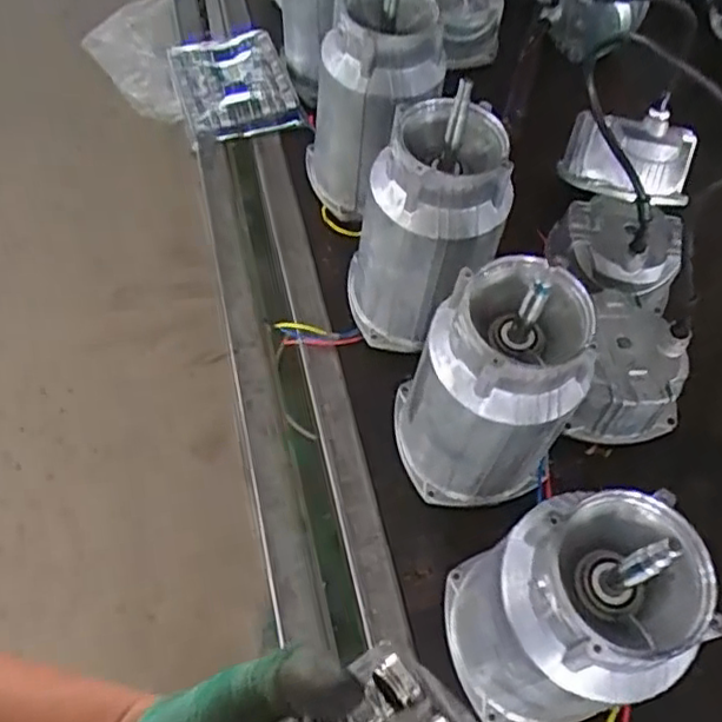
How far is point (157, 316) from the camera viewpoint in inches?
64.77

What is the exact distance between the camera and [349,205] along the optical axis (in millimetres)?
763

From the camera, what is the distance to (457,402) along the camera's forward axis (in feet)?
1.60

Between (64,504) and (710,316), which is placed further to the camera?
(64,504)

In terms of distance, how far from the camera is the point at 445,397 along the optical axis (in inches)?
19.72

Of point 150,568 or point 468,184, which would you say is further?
point 150,568

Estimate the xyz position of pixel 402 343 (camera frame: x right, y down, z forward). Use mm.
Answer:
(40, -17, 676)

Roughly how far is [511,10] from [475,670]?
2.531 feet

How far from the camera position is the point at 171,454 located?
1540 millimetres

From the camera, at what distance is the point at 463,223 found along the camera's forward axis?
556 mm

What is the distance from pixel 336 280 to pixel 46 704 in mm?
497

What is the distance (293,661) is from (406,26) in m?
0.57

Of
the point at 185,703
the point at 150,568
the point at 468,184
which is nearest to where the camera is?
the point at 185,703

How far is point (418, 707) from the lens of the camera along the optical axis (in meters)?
0.29

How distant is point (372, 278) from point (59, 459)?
114.0 centimetres

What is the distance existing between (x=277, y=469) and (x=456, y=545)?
16.8 centimetres

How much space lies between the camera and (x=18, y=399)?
1.63 meters

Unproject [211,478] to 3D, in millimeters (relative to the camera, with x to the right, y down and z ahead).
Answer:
(-323, 254, 1540)

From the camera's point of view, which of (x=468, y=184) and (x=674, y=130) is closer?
(x=468, y=184)

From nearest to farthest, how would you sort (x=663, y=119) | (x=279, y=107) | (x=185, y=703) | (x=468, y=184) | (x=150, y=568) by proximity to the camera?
(x=185, y=703) → (x=468, y=184) → (x=663, y=119) → (x=279, y=107) → (x=150, y=568)

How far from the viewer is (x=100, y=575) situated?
149.0cm

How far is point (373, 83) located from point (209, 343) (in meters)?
1.14

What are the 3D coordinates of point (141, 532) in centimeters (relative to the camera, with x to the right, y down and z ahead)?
(-46.0, 36.0, 150.3)
